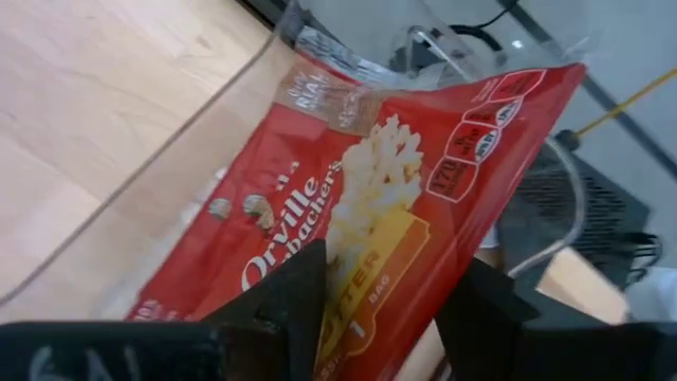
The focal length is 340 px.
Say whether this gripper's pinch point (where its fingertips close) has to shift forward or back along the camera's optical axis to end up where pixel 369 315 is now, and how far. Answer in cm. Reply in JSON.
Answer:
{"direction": "back", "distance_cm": 2.5}

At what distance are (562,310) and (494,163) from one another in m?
0.03

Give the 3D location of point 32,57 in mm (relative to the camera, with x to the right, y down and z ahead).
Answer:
(-185, -81, 205)

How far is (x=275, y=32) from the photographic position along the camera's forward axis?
238mm

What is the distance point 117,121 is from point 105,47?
0.158ft

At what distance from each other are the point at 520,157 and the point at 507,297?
1.17 inches

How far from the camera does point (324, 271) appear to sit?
0.09m

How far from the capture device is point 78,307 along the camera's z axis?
0.20 metres

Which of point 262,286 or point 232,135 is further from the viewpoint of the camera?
point 232,135

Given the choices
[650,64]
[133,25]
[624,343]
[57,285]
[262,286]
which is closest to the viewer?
[624,343]

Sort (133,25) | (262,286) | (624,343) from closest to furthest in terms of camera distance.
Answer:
(624,343)
(262,286)
(133,25)

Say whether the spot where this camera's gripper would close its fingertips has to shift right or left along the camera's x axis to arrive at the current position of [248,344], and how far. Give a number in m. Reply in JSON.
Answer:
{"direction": "left", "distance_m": 0.022}

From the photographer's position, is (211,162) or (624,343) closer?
(624,343)

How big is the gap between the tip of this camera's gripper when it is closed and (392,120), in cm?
4.4

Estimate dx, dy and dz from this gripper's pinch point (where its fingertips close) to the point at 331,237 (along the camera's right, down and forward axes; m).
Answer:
(-0.013, -0.004, 0.003)

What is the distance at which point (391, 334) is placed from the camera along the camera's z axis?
79 millimetres

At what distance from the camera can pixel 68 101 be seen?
0.21 meters

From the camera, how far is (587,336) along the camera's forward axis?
4.4cm

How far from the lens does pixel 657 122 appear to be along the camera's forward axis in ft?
4.88

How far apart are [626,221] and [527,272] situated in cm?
58.6

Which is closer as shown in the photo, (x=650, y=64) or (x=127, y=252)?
(x=127, y=252)

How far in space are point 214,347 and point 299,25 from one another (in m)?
0.23

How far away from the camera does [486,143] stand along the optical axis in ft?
0.26

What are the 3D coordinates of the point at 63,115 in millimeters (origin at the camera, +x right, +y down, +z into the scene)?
(-167, -46, 205)

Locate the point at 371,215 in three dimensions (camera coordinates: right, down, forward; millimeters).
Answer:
(9, 7, 99)

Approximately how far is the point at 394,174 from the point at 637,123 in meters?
1.84

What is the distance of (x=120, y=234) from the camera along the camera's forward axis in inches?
8.13
